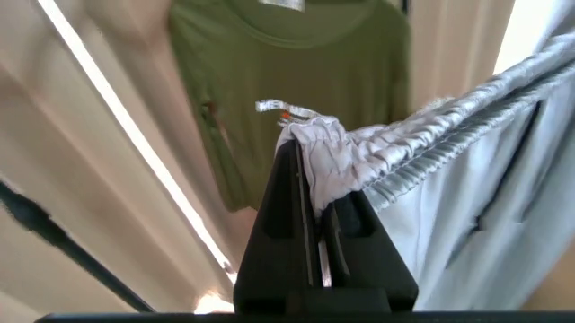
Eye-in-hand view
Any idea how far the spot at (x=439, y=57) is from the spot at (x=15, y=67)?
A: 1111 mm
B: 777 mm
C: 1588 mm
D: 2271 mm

A

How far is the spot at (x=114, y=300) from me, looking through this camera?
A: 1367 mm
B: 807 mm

B

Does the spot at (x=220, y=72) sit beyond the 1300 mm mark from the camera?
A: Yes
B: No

B

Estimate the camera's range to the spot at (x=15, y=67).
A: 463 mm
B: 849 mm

A

